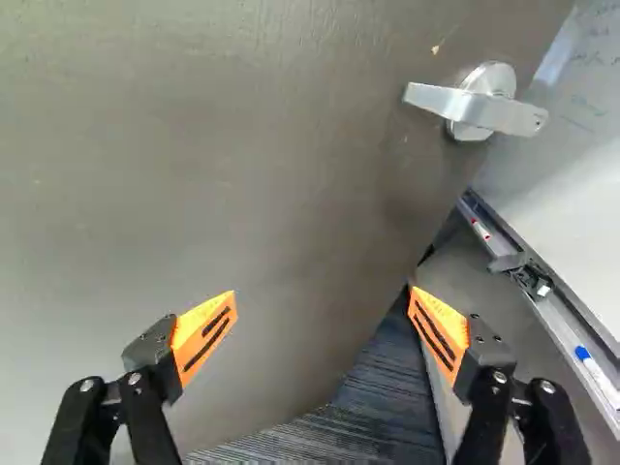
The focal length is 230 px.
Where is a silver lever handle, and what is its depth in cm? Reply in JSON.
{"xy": [480, 108], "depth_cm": 20.6}
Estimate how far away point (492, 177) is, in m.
0.872
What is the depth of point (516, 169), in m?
0.762
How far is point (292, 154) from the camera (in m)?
0.243
